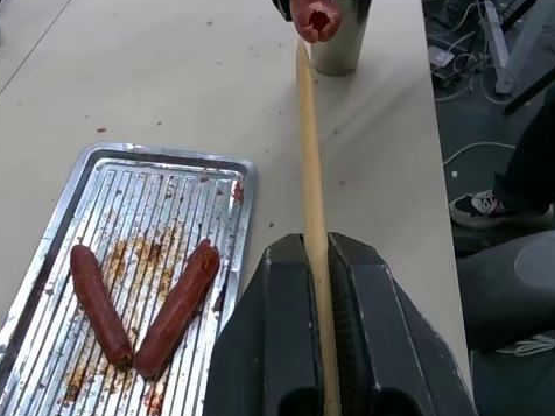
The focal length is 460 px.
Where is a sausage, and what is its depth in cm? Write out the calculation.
Position in the image: (166, 333)
Endpoints: (143, 374), (212, 247)
Apparent size = √((212 - 143)² + (374 - 247)²) = 145 px
True size ≈ 8.7 cm
Depth = focal length · true size / apparent size = 460 · 8.7 / 145 = 27.6 cm
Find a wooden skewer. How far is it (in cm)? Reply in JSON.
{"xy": [316, 234], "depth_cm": 9.3}
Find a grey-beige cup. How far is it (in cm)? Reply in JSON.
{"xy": [334, 57], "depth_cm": 41.9}
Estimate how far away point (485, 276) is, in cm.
45.9
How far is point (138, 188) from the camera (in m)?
0.34
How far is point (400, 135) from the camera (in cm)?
37.8
